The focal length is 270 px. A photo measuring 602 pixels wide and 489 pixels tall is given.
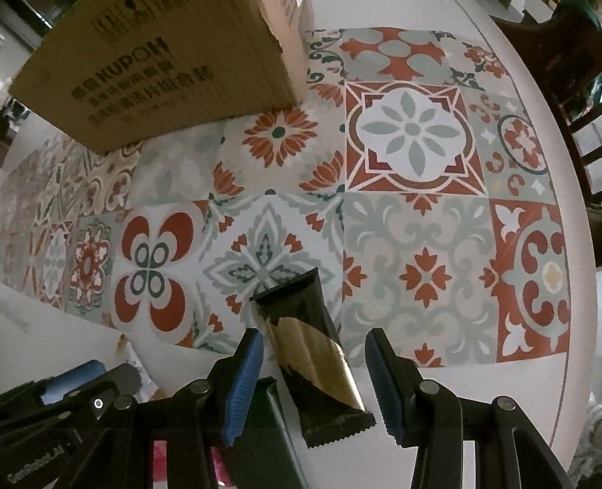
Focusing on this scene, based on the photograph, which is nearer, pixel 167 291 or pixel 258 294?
pixel 258 294

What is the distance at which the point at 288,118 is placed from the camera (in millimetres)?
180

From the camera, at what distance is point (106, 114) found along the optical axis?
164 mm

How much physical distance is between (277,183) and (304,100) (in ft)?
0.23

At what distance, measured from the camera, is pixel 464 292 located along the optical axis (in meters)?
0.13

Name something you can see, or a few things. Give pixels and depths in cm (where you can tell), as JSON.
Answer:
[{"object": "wooden chair", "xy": [598, 103]}, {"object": "patterned tile mat", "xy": [412, 231], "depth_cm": 14.2}, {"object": "black-and-gold bar", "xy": [310, 351], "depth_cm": 12.8}, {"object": "cardboard box", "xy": [169, 55], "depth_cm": 11.9}, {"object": "dark green bar", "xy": [266, 452], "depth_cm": 11.7}]

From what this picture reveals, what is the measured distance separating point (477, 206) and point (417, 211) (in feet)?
0.13

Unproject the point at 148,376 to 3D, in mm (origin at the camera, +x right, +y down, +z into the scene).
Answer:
(-106, 88, 149)

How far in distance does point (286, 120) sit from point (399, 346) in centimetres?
16.3

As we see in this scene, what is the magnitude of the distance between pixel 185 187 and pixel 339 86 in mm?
136

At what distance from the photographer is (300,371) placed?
127 millimetres

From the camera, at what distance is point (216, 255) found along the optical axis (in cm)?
16.5

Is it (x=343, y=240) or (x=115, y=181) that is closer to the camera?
(x=343, y=240)

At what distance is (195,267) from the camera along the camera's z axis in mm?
166

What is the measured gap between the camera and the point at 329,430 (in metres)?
0.12

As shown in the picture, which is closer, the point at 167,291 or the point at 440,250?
the point at 440,250

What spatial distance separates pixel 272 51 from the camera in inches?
4.91

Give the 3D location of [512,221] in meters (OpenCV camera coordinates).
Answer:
(0.128, -0.016, 0.129)
